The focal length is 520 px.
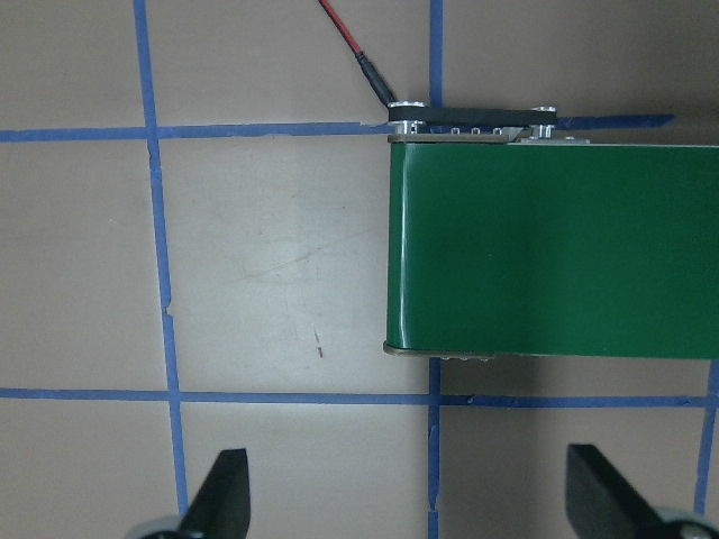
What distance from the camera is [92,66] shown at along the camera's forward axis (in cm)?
43.2

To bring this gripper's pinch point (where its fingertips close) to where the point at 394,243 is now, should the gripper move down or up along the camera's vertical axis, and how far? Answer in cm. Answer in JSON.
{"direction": "up", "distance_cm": 7.8}

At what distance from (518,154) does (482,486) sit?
306 mm

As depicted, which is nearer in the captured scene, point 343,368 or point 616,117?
point 616,117

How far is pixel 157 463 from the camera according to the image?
1.639 ft

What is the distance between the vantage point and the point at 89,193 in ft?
1.485

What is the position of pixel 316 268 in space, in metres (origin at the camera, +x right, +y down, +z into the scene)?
(-0.040, -0.002, 0.453)

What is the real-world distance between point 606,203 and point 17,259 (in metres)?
0.493

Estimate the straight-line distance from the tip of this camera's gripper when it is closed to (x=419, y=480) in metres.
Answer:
0.354

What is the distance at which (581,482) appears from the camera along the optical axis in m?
0.135

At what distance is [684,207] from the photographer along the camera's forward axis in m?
0.359

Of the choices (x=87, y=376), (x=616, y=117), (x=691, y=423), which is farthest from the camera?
(x=87, y=376)

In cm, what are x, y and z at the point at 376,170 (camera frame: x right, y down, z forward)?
(1.2, -8.5, 43.4)

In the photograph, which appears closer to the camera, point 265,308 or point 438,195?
point 438,195

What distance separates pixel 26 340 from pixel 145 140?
22.1 cm

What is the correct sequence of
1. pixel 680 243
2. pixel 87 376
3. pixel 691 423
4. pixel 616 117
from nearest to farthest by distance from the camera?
1. pixel 680 243
2. pixel 616 117
3. pixel 691 423
4. pixel 87 376

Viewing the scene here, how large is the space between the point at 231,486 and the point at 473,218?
10.91 inches

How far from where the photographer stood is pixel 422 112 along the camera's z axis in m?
0.354

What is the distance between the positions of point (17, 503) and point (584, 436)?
553mm

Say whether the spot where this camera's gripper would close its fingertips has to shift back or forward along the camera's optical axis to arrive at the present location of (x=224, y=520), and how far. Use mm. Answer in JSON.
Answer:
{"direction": "back", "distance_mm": 39}

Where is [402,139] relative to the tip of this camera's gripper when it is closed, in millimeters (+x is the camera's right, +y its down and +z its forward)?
(15, -148, 196)

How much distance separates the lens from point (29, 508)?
51.8cm

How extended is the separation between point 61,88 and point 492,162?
1.184 feet

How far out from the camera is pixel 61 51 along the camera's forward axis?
0.432m

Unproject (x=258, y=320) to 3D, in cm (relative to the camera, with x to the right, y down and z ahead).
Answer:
(-9.2, 4.4, 46.5)

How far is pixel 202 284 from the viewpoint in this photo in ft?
1.517
